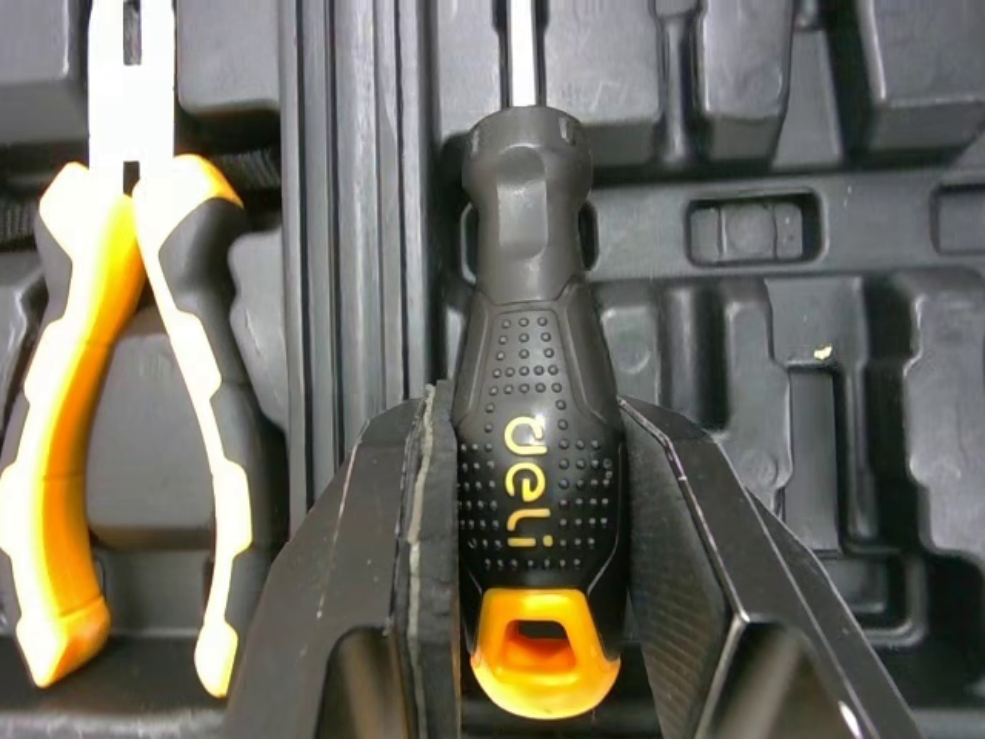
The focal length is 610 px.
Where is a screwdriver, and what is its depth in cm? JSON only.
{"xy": [534, 411], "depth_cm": 7.8}
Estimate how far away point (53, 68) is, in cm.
11.3
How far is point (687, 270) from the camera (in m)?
0.11
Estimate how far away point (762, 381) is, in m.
0.10
